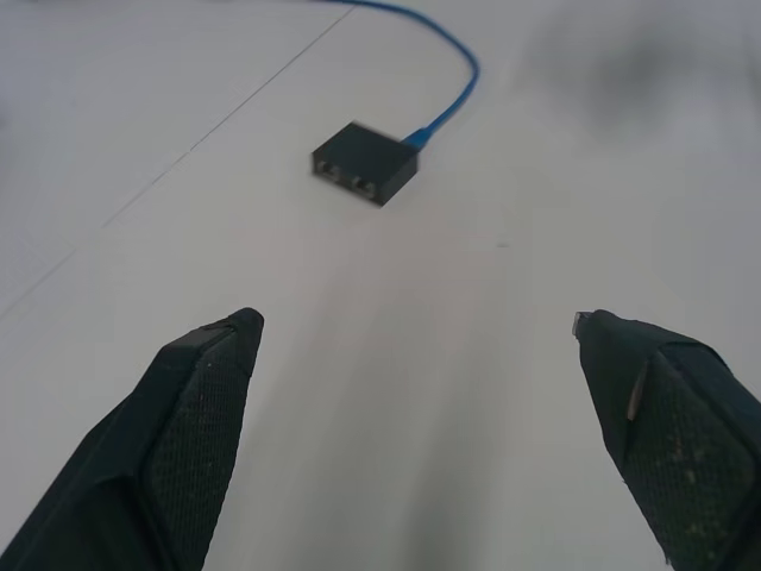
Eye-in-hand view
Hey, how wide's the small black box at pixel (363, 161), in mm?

roughly 58 mm

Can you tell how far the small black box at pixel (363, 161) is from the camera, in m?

Roughly 0.289 m from the viewpoint.

